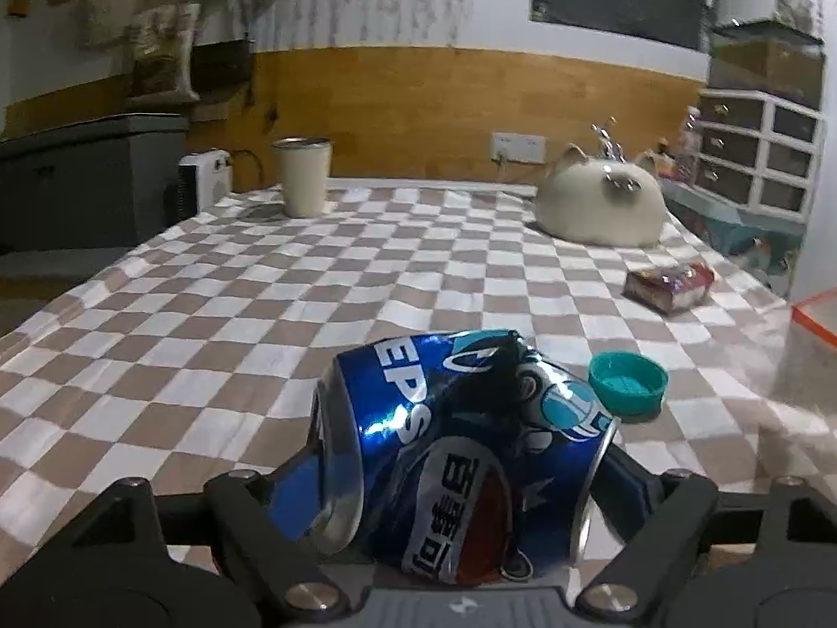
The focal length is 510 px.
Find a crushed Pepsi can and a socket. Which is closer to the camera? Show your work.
Crushed Pepsi can: pixel (464, 449), depth ≈ 12.6 cm
Socket: pixel (514, 148), depth ≈ 154.2 cm
Depths: 12.6 < 154.2
Closer: crushed Pepsi can
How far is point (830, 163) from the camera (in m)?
0.979
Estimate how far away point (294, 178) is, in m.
0.647
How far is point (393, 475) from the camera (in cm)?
12.4
